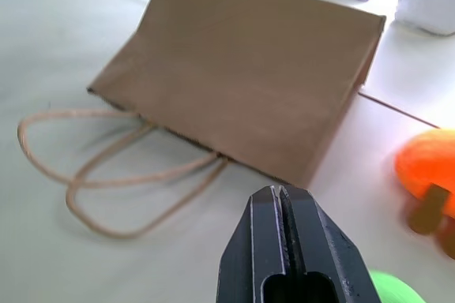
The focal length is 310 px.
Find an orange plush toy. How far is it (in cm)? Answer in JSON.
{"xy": [452, 171], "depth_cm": 18.4}
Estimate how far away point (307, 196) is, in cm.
8.2
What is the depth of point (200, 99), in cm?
24.2
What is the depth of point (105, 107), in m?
0.26
